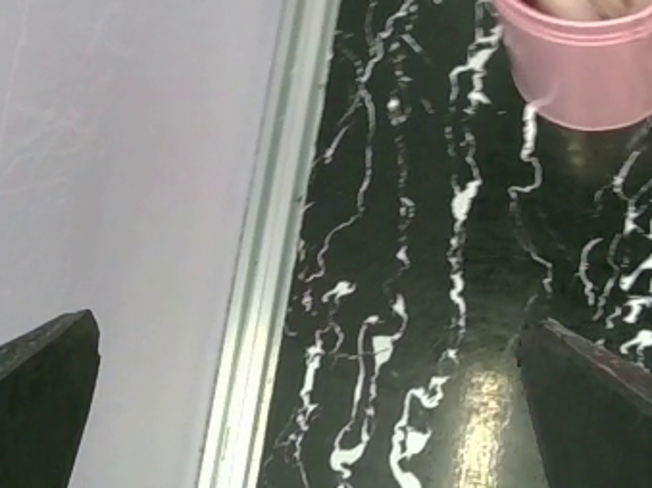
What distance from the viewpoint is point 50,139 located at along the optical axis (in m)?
0.384

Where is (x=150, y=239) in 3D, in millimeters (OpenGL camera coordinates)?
(-112, 3, -477)

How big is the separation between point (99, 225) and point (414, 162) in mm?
209

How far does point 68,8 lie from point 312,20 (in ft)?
0.707

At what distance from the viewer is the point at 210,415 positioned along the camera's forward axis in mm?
545

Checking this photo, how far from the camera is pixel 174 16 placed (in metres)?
0.466

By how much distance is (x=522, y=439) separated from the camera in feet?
1.492

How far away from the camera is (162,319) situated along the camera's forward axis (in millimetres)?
499

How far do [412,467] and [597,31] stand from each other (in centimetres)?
28.4

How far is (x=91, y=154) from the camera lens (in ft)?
1.361

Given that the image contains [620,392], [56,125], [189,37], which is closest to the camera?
[620,392]

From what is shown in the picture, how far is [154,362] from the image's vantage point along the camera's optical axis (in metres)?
0.496

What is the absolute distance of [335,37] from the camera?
540 millimetres

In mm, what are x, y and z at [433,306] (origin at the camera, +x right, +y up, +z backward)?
(69, -40, -486)

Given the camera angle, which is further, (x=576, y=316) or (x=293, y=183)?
(x=293, y=183)

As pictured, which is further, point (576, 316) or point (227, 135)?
point (227, 135)

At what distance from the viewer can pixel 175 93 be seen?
1.573 feet

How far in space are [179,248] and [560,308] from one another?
0.249 m

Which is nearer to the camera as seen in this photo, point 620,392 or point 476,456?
point 620,392

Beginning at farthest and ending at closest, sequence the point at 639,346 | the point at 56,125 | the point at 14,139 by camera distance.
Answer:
1. the point at 639,346
2. the point at 56,125
3. the point at 14,139

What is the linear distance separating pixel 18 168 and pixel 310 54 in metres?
0.252

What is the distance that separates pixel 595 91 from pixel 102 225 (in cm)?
28.6

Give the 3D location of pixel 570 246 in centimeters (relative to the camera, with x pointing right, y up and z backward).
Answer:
(14.9, -0.2, -46.1)
